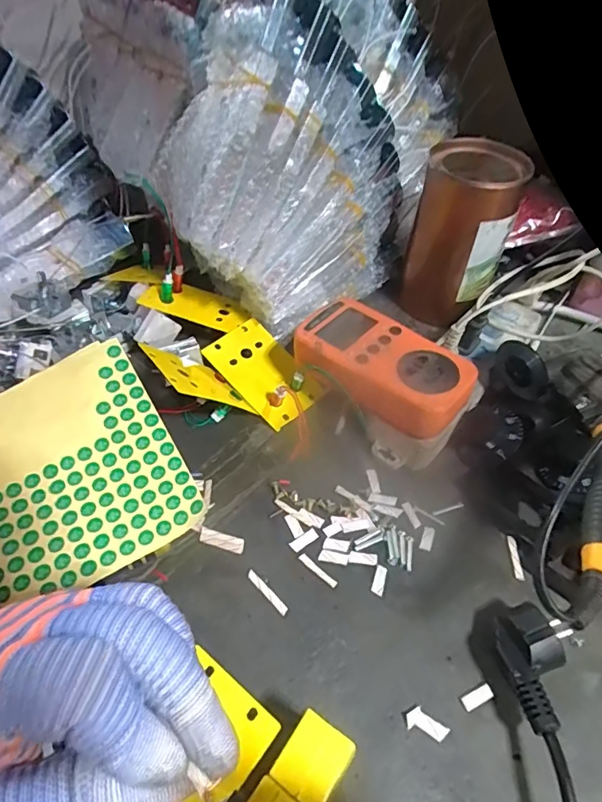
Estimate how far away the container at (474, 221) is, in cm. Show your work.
Edge pixels: (493, 140), (421, 323)
Actual size ≈ 17.9 cm
Size in pixels = √((493 − 421)² + (323 − 140)²) = 197 px
Focal length ≈ 480 px
Distance from the camera = focal length × actual size ÷ size in pixels = 480 × 17.9 ÷ 197 = 43.6 cm
